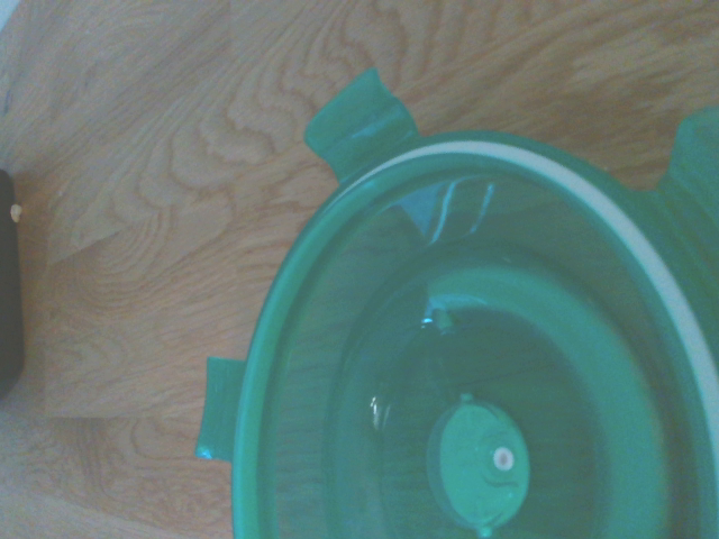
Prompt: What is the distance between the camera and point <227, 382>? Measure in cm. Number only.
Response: 29.0

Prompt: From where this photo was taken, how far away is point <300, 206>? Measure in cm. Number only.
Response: 25.7

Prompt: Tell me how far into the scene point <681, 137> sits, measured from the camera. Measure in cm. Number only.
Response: 15.3

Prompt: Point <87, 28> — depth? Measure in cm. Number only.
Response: 43.5

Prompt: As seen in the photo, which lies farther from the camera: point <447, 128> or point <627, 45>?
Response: point <447, 128>

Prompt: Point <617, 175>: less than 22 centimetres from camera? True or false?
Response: True

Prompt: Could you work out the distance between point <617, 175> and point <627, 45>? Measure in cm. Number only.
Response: 3.1

